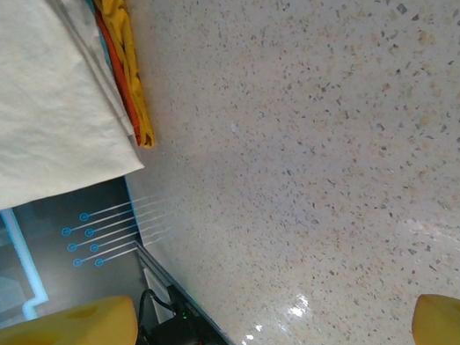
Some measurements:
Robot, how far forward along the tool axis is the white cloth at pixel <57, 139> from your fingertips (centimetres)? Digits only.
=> 31.0
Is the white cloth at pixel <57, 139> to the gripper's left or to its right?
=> left
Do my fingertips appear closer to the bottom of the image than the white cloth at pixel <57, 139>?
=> yes
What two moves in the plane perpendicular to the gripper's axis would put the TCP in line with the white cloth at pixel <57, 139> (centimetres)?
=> left 24.8; down 5.6
